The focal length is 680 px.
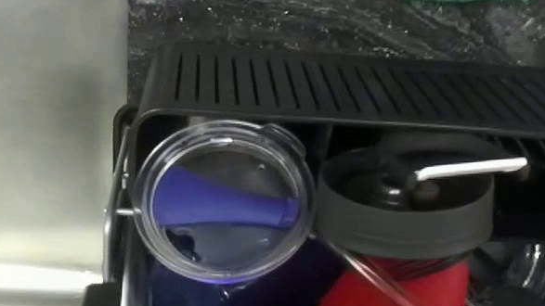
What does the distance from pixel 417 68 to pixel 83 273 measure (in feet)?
1.451

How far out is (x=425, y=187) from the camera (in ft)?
0.974

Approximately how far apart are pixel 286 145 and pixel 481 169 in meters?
0.091

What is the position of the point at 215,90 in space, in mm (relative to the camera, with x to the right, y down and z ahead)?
(-29, -32, 351)

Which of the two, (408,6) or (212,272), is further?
(408,6)

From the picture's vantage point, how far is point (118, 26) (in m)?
0.471

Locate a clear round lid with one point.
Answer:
[228,199]

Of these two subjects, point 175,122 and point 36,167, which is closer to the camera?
point 175,122

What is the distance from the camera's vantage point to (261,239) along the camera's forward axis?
0.327 meters

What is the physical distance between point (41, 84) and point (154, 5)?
224 millimetres

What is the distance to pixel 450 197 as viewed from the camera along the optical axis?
11.75 inches

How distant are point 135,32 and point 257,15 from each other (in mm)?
82

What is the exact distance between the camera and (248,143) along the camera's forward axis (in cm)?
33.8

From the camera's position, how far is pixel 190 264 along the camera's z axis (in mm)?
322

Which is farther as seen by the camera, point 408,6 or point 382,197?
point 408,6

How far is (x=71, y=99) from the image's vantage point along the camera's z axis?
2.086 feet

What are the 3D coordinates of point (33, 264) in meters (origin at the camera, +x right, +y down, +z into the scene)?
(-0.258, 0.120, 0.704)

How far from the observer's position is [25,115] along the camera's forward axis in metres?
0.639
